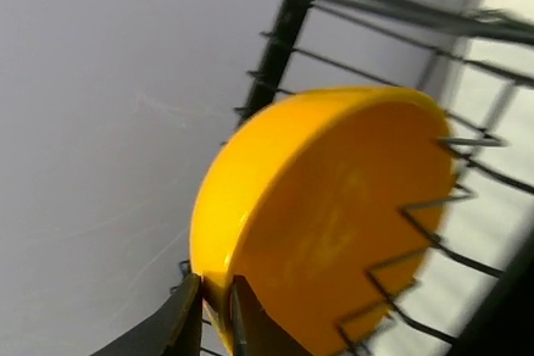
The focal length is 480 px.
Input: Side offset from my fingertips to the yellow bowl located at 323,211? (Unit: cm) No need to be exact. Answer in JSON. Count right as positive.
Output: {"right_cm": 4}
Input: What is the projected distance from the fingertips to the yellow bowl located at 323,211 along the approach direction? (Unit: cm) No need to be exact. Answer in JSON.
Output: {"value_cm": 5}
